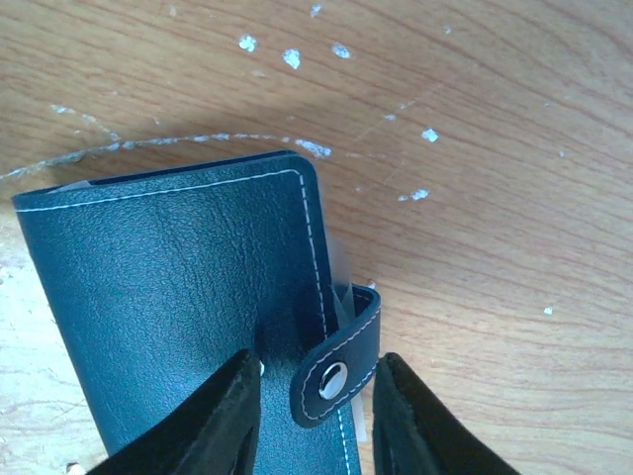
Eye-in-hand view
Estimate the distance from the camera to the spot at pixel 21,209.

9.0 centimetres

How far from the camera would you say the spot at pixel 26,326 is?

12.0 centimetres

Could you estimate how far the spot at pixel 566,248 is from the camera?

12.8 centimetres

How far does the spot at pixel 100,344 lie from the point of view of this shot?

9.7 centimetres

For this image, determine the depth of the spot at pixel 604,403.

14.7 centimetres

I'd like to know the distance between the spot at pixel 467,166 and the spot at pixel 566,248.

4.6 centimetres

Estimate depth: the spot at pixel 467,166.

11.7 centimetres

Say how far the spot at pixel 128,103 is from the spot at pixel 26,326.

7.7 centimetres

